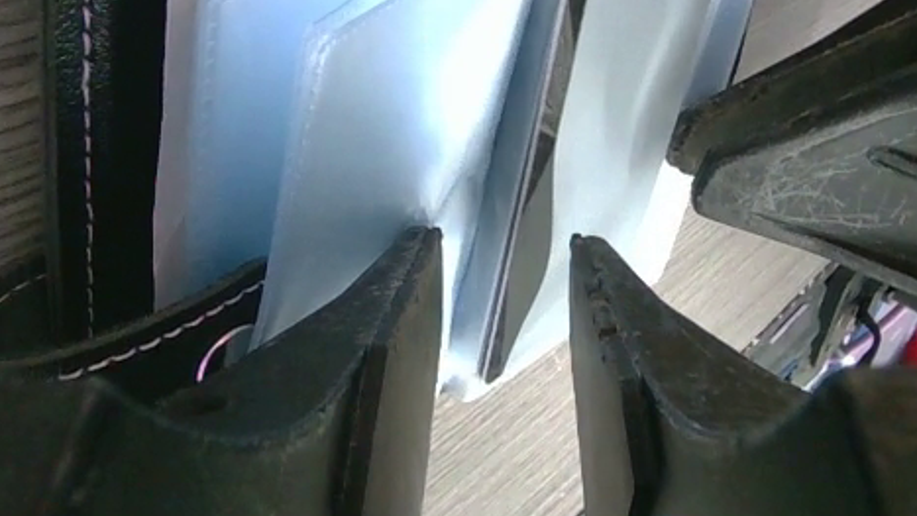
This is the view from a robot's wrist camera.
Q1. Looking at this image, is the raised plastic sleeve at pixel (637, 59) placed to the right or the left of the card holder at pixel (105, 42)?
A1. Right

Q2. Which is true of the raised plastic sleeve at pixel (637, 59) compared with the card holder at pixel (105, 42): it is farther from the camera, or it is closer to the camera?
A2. Farther

